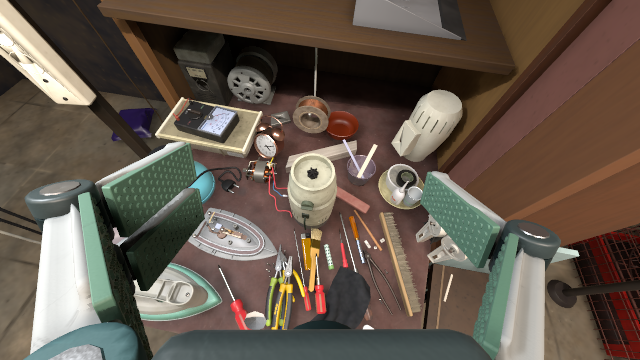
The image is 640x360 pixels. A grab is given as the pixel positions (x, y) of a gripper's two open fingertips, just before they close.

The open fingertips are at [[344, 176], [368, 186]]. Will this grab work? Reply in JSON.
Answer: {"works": true}

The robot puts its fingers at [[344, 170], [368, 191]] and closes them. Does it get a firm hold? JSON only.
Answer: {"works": false, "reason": "blocked"}

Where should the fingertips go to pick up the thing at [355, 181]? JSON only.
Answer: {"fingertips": [[342, 176], [369, 187]]}

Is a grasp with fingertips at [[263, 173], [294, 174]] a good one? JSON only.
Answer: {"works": false, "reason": "finger_hits_object"}

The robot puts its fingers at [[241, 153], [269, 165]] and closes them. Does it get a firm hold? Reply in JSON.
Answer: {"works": false, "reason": "finger_hits_object"}

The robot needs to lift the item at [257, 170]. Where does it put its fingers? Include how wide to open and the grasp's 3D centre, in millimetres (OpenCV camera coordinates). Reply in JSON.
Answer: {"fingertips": [[248, 174], [280, 174]], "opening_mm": 85, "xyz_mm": [-147, -15, 635]}

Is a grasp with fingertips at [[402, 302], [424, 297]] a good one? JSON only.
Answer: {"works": false, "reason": "off_balance"}

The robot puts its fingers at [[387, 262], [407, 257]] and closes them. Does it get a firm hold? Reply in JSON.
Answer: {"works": true}

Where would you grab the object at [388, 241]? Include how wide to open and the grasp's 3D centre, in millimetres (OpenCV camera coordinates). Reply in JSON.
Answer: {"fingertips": [[386, 262], [408, 257]], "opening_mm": 54, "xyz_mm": [178, 183, 549]}

